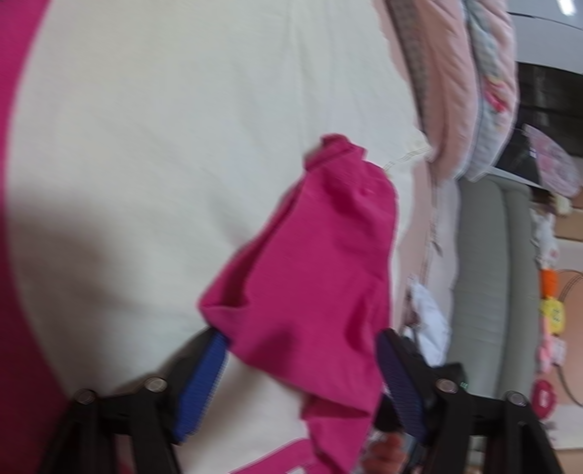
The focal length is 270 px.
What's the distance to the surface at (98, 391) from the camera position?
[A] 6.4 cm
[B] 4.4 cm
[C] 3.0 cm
A
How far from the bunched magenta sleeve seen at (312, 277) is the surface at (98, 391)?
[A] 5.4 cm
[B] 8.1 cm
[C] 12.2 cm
C
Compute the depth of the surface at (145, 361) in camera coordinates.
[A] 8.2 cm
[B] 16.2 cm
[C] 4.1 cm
A
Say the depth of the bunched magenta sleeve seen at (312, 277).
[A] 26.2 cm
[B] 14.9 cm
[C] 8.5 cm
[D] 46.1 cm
B
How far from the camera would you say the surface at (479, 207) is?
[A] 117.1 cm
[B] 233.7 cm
A
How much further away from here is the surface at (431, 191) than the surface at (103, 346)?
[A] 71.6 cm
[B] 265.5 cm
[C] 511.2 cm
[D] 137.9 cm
A
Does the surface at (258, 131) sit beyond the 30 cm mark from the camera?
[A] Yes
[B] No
B
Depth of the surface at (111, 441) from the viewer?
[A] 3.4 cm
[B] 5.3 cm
B
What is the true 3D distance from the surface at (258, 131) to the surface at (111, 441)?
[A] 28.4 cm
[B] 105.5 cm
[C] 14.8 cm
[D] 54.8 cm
C
